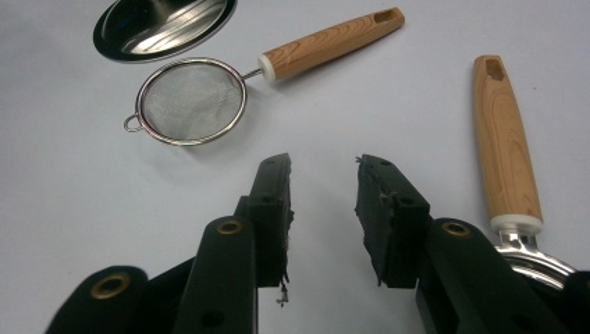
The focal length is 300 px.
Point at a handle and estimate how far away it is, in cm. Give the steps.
Position in the image: (283, 61)
Edge pixels: (327, 29), (338, 56)
Apparent span = sqrt((338 - 327)**2 + (56 - 29)**2) = 29 px
Actual span ~ 2.0 cm
Distance = focal length * actual span / apparent span = 300 * 2.0 / 29 = 20.7 cm
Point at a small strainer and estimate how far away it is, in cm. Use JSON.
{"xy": [191, 96], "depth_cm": 21.8}
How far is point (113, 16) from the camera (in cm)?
30.5
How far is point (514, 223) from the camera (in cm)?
13.5
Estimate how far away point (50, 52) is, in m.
0.296
